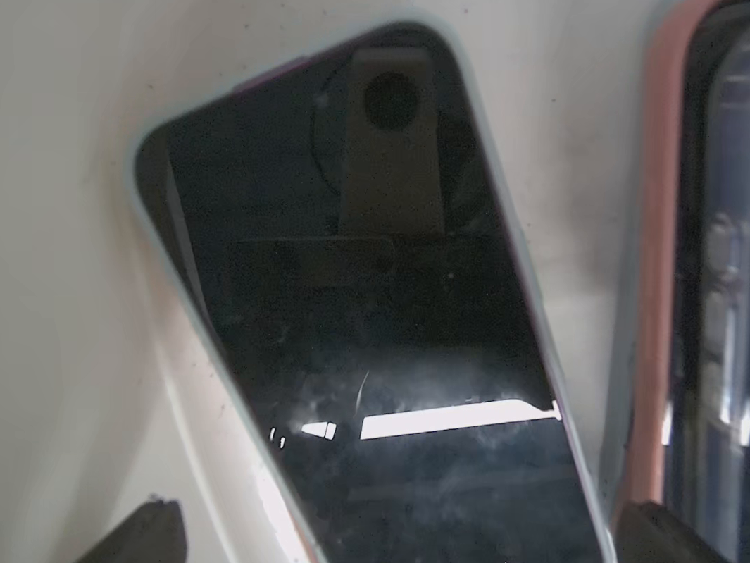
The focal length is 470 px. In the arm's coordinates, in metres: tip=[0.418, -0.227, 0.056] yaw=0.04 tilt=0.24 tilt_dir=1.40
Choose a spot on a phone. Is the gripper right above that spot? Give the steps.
Phone: at (353, 313)
Where the gripper would land: (377, 411)
Gap right in the image ≈ -0.006 m
Gap up in the image ≈ 0.027 m
Image right, in the arm's axes = (cos(yaw), sin(yaw)) = (cos(0.04), sin(0.04)) = (0.999, 0.040)
Image up, in the arm's axes = (-sin(yaw), cos(yaw)) = (-0.040, 0.999)
Move = gap right × image right + gap up × image up = -0.006 × (0.999, 0.040) + 0.027 × (-0.040, 0.999) = (-0.007, 0.027) m
Target = tip + move = (0.418, -0.227) + (-0.007, 0.027) = (0.411, -0.200) m
Length of the move = √((-0.007)² + 0.027²) = 0.028 m
Lined up (within 0.02 m)? 0.028 ≥ 0.02, so no
